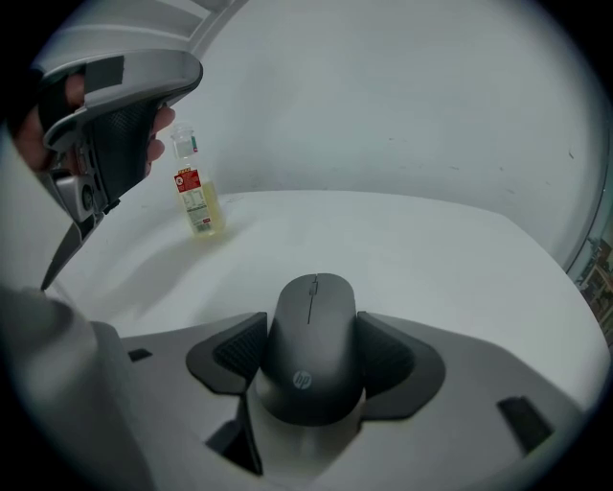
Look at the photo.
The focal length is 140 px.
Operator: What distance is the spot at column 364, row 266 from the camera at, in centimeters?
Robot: I'd estimate 19.8 centimeters.
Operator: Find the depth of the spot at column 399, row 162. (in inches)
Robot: 18.9 inches.
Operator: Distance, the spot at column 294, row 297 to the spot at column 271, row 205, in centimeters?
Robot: Close to 35.2 centimeters.
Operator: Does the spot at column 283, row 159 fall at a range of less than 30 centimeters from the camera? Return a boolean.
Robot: false
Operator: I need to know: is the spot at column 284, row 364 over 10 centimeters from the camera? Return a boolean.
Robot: false
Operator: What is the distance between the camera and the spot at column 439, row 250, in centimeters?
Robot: Close to 21.0 centimeters.
